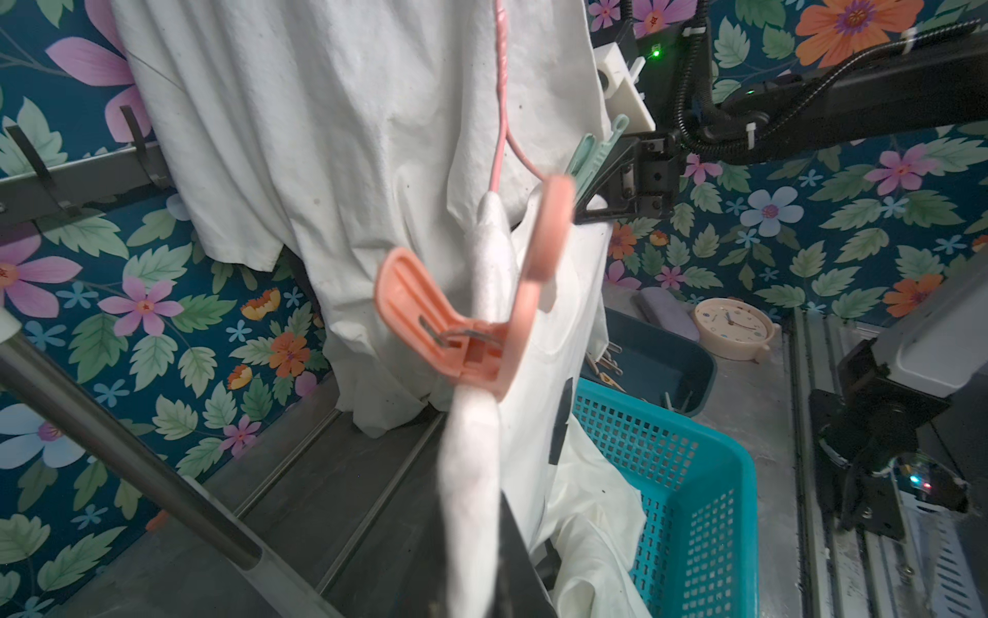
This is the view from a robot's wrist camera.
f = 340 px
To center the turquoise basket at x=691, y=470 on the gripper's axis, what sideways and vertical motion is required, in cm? right: 26.1 centimetres; down: 26.3 centimetres
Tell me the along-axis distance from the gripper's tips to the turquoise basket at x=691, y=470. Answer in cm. 22.9 centimetres
